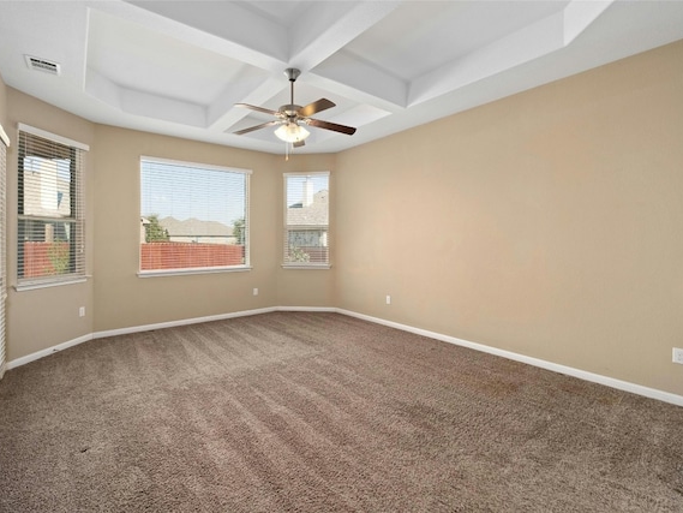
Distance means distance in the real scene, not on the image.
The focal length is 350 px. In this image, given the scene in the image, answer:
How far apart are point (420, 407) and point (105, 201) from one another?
14.7 ft

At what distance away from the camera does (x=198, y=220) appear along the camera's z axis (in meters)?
5.32

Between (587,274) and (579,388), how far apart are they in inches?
40.5

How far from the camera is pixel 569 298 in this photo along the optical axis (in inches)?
136

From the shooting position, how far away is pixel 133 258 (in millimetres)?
4693

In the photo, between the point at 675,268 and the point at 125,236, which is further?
the point at 125,236

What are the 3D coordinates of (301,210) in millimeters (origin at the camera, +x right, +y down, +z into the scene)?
(-714, -809, 6133)

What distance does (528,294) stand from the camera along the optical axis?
12.3ft

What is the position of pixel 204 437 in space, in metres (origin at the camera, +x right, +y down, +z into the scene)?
(-0.91, 1.19, 2.25)

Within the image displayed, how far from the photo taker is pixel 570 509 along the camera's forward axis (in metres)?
1.75

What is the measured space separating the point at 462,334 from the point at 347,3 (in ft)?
11.9

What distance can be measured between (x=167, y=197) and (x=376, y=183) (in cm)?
313

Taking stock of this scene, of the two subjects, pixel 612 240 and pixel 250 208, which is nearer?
pixel 612 240

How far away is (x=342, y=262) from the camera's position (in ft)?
19.7

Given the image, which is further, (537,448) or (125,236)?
(125,236)

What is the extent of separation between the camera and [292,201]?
6.16 m

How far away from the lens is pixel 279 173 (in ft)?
20.1

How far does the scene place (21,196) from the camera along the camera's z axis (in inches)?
137

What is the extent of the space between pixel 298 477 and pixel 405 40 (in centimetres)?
355

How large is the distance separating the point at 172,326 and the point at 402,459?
4.08 meters

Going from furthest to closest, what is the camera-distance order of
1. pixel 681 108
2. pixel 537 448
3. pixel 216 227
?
pixel 216 227 > pixel 681 108 > pixel 537 448

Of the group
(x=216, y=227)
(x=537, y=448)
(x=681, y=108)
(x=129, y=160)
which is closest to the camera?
(x=537, y=448)

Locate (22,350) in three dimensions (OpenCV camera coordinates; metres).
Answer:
(-3.31, 0.97, 3.45)
